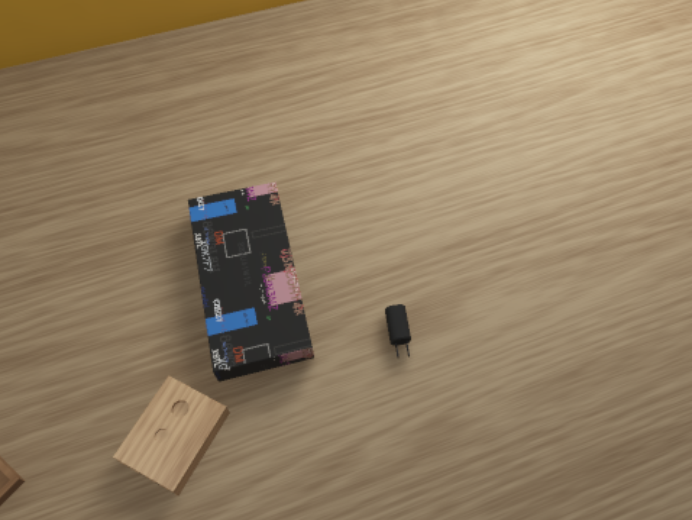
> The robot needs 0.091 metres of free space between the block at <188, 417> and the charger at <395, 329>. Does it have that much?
Yes
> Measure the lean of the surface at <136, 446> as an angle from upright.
90 degrees
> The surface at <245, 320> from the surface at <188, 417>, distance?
0.120 metres
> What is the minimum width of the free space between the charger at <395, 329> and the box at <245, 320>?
0.091 metres
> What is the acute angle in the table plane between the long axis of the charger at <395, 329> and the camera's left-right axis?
82 degrees
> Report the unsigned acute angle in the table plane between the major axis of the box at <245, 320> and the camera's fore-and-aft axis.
11 degrees
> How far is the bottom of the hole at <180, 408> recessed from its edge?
0.006 metres
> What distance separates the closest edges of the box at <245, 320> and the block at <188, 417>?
0.023 metres
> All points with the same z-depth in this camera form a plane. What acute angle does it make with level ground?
26 degrees
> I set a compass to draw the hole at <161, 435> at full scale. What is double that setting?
0.015 metres
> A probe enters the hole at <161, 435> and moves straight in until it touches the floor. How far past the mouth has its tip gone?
0.003 metres
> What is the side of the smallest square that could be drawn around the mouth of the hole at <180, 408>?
0.019 metres
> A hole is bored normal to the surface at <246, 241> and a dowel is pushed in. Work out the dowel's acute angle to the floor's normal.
0 degrees
